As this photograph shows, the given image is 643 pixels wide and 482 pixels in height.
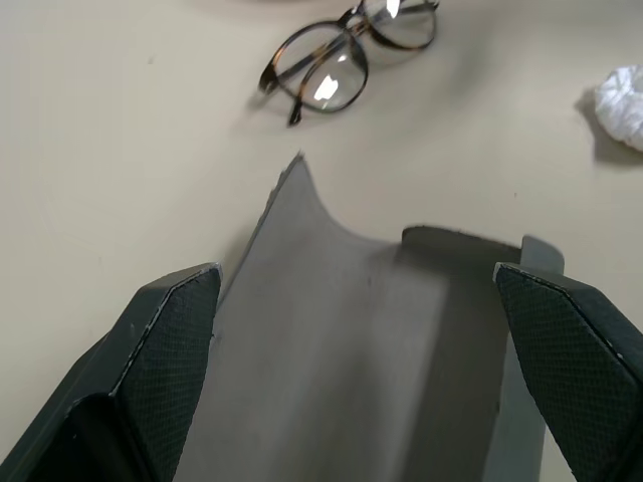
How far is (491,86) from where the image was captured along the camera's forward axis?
21.6 cm

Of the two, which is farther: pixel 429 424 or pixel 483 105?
pixel 483 105

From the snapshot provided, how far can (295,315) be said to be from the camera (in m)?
0.155

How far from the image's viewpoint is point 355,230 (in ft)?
0.584

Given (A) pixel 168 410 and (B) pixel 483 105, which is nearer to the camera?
(A) pixel 168 410

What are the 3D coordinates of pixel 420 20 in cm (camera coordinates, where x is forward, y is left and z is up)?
(24.9, -6.2, 14.1)

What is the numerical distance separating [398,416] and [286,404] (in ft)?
0.125

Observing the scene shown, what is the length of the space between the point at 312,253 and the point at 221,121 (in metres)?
0.107

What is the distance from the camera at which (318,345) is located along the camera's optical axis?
0.494 feet

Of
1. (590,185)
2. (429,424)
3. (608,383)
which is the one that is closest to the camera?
(608,383)

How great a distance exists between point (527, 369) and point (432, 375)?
2.22 inches

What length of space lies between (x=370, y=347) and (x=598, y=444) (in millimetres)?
90

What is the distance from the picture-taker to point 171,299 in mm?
72

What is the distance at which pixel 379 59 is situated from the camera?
235 mm

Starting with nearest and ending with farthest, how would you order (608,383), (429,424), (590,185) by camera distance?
1. (608,383)
2. (429,424)
3. (590,185)

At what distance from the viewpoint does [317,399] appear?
13.8cm

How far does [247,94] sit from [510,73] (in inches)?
5.91

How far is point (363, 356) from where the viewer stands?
5.77 inches

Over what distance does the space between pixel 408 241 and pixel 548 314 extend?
0.304ft

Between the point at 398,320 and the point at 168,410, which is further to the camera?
the point at 398,320

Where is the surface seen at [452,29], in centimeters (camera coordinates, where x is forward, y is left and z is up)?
(24.3, -8.1, 13.2)

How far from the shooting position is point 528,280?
8.6 cm

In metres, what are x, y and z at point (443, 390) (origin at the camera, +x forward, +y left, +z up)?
(0.134, -0.041, -0.050)
